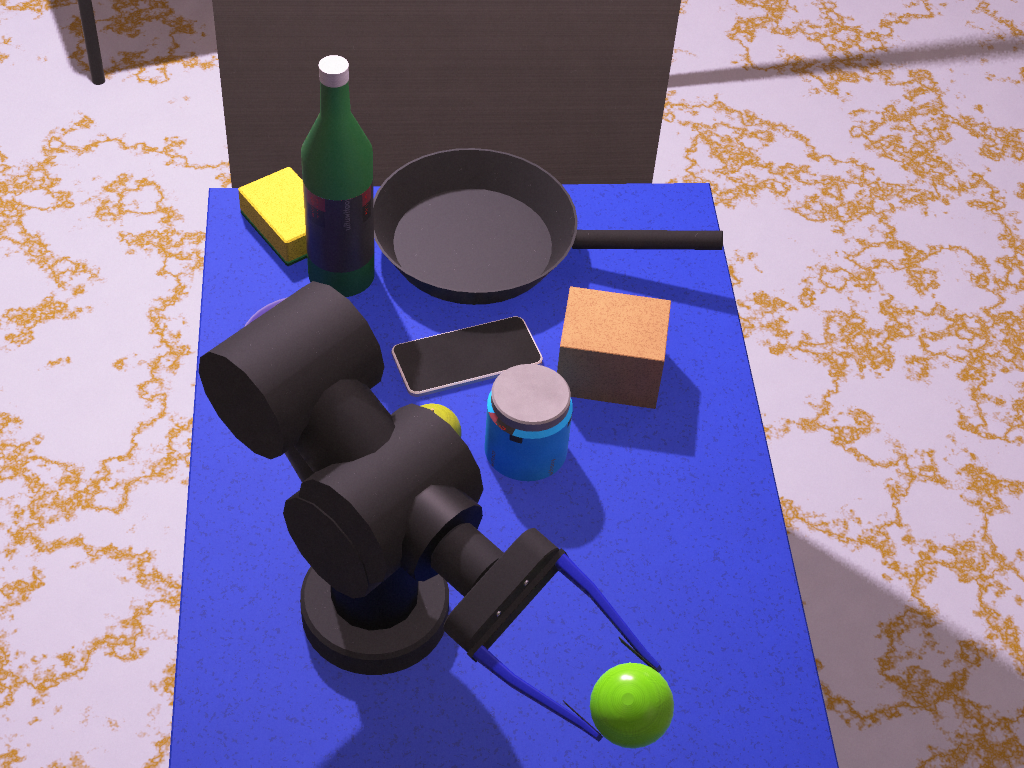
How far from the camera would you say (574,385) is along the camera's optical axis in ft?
5.757

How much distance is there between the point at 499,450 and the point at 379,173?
0.860 metres

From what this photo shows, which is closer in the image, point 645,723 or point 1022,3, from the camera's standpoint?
point 645,723

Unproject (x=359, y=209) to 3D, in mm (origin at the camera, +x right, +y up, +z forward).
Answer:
(-165, 188, 1757)

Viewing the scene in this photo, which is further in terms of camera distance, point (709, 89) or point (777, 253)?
point (709, 89)

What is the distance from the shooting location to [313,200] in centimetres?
174.7

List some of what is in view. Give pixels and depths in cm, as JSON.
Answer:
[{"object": "sponge", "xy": [277, 213], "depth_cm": 187.5}, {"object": "phone", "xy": [464, 356], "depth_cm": 179.0}]

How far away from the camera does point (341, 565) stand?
1.416 metres

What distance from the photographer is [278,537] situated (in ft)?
5.351

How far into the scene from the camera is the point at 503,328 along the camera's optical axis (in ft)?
5.970

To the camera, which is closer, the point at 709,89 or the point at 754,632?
the point at 754,632

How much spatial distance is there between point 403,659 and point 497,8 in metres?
1.028

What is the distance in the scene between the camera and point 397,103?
2.316m

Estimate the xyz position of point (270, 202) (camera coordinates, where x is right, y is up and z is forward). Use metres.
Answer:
(-0.280, 0.210, 1.886)

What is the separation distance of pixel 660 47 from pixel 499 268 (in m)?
0.559

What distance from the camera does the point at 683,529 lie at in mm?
1664

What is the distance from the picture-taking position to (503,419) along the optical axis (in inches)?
64.23

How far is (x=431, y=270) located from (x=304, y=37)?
0.516 meters
